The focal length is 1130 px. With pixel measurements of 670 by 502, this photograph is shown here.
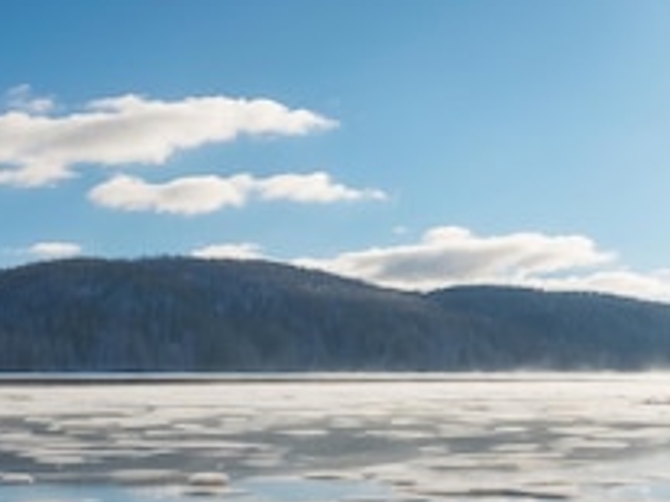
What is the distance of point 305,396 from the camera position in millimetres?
51895

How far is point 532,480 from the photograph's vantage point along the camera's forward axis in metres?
14.0

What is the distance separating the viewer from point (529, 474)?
587 inches

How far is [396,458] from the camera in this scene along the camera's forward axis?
58.9ft

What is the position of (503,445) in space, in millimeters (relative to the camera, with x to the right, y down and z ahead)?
(3128, 3633, 20765)

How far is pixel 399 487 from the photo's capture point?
43.9 ft

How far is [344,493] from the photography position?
12628 millimetres

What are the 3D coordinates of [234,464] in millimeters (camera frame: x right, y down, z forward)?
(-1501, 3201, 16572)

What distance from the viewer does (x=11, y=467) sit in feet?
52.3

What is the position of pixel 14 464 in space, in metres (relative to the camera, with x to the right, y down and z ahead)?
(-4.77, 3.19, 16.46)

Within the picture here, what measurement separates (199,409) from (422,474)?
23.1 m

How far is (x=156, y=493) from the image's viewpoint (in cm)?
1276

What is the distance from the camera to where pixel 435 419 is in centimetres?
3137
